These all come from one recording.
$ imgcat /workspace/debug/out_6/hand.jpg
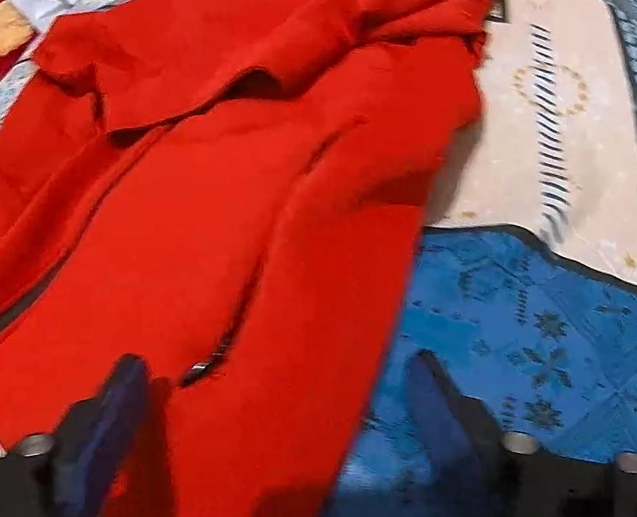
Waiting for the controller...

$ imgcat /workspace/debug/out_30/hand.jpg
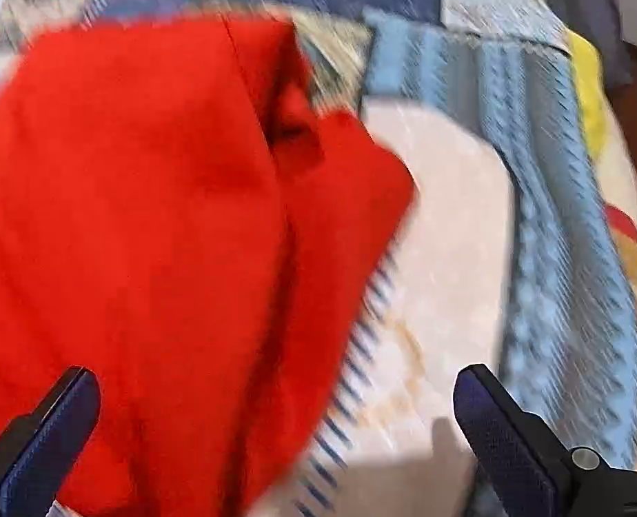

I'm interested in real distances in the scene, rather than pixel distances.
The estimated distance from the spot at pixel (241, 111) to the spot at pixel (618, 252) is 9.1 inches.
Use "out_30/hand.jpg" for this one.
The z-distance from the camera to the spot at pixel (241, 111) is 6.9 inches.
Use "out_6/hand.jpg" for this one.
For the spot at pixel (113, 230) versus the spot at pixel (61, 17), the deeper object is the spot at pixel (61, 17).
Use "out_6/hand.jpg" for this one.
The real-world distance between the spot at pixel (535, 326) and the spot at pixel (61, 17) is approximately 21.6 inches.
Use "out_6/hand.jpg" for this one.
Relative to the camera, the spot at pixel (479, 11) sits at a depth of 10.3 inches.
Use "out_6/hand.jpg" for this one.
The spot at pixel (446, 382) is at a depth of 3.9 inches.
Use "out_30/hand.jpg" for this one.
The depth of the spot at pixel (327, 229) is 7.6 inches.
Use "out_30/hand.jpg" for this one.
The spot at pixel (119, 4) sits 16.1 inches from the camera.
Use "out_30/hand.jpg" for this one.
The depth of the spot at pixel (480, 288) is 7.8 inches.
